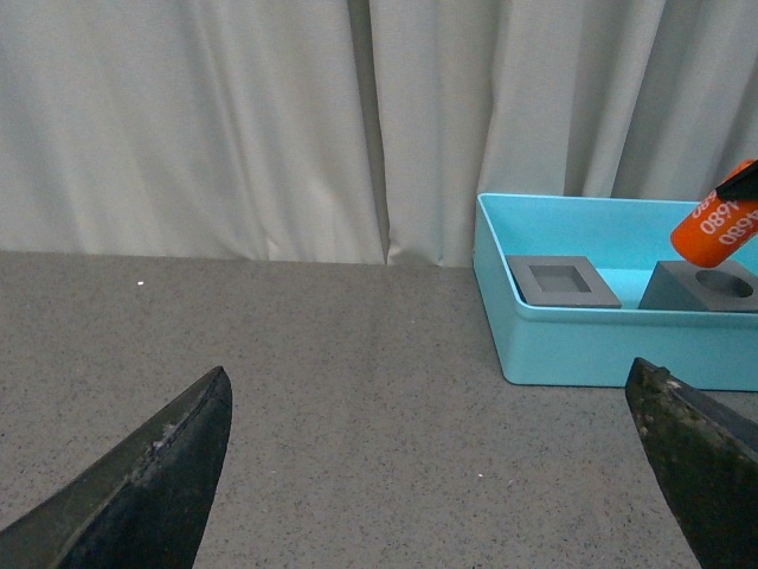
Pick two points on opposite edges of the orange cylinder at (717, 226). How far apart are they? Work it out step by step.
True size ~ 4.6 cm
Endpoints: (697, 206), (738, 247)
Size in the image = sqrt((738 - 697)**2 + (247 - 206)**2) = 58 px
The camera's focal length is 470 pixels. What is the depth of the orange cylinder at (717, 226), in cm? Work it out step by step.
Depth = focal length * true size / size in the image = 470 * 4.6 / 58 = 37.3 cm
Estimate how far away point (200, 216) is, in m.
0.615
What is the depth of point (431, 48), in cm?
49.5
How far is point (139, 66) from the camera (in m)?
0.510
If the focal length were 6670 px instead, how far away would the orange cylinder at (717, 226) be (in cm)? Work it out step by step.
Depth = focal length * true size / size in the image = 6670 * 4.6 / 58 = 529.0 cm
